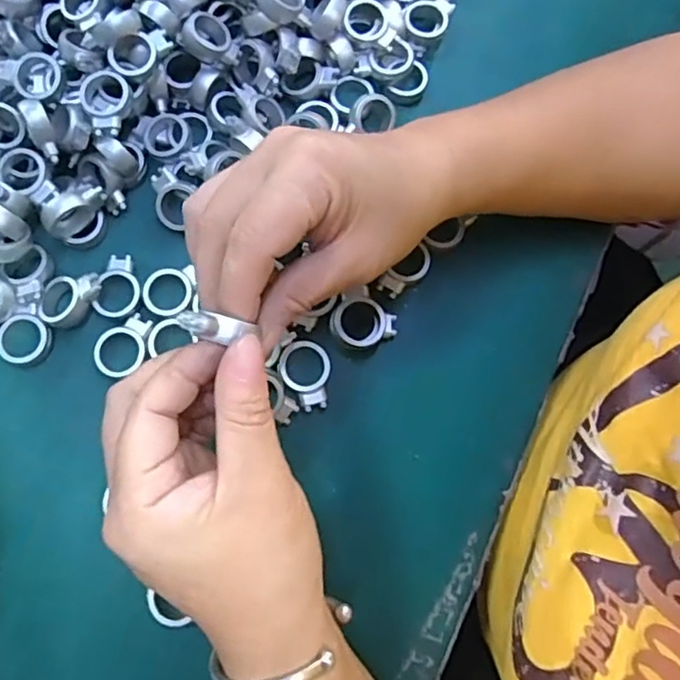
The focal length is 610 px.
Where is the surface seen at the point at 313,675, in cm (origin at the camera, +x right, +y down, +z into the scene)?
(-1.1, 11.2, 22.4)

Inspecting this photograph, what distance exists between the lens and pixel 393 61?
341 mm

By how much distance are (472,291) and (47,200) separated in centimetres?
22.8

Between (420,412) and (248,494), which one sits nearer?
(248,494)

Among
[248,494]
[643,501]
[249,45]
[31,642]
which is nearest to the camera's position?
[248,494]

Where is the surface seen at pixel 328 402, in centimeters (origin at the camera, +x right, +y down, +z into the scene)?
(-0.8, 2.9, 31.2)

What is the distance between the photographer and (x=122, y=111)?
0.296m

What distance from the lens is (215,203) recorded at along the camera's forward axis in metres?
0.229

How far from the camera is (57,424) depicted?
0.300 meters

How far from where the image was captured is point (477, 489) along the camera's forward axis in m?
0.317

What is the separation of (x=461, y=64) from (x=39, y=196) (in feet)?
0.832

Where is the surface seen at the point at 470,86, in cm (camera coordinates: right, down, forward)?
(7.7, -15.4, 35.6)

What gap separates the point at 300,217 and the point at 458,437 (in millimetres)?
157

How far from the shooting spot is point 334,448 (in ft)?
1.024

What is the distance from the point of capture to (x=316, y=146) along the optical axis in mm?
214

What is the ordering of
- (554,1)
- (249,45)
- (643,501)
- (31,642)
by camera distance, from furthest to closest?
(554,1) → (249,45) → (31,642) → (643,501)

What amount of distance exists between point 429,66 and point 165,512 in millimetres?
290

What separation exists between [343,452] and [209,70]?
21.7cm

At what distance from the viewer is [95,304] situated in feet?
0.994

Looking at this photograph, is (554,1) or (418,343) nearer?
(418,343)

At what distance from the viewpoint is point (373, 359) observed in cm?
32.0

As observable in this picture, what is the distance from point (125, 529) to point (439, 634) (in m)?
0.168

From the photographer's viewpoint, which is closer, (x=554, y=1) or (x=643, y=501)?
(x=643, y=501)
